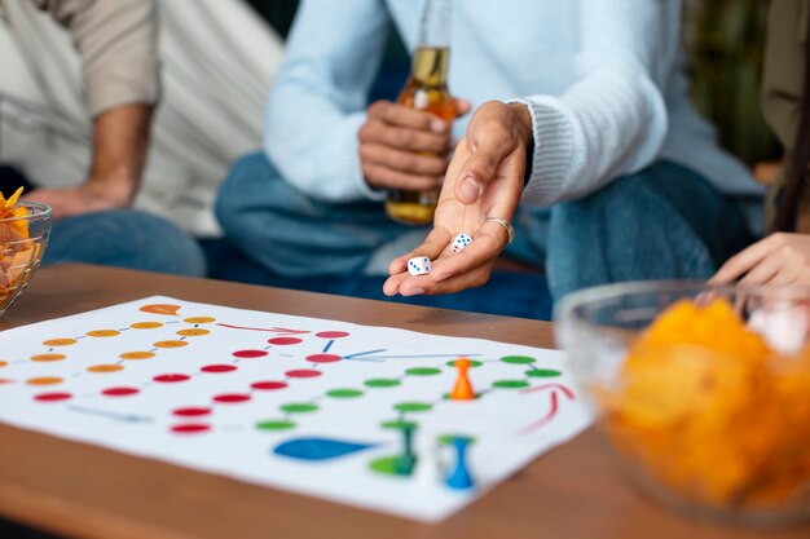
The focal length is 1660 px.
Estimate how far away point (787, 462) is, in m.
1.074
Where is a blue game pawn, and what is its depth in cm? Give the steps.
Position in the image: (461, 467)
Endpoints: (459, 436), (459, 489)
Span in the image = 489 - 436 = 53 px
Physical span ~ 3.6 cm
Distance from the camera = focal length * physical span / span in the image = 1660 * 3.6 / 53 = 112.8 cm
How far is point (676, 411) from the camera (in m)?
1.066
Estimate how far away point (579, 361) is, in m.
1.115
